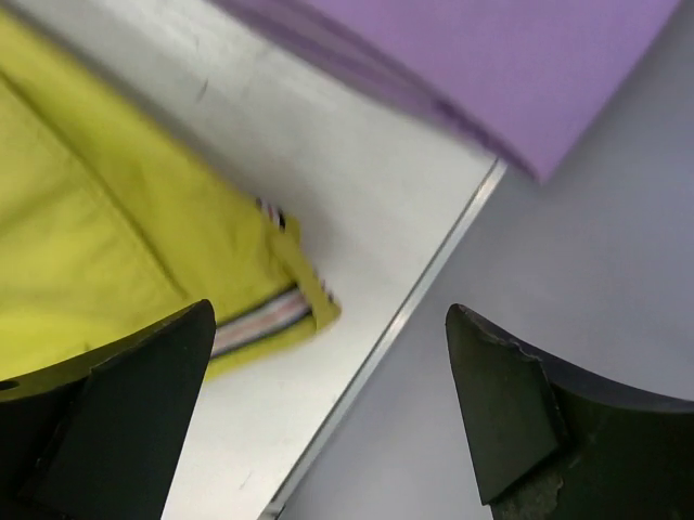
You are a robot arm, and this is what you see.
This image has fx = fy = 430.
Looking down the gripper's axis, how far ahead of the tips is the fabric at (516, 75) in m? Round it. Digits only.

0.11

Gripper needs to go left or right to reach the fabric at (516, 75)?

right

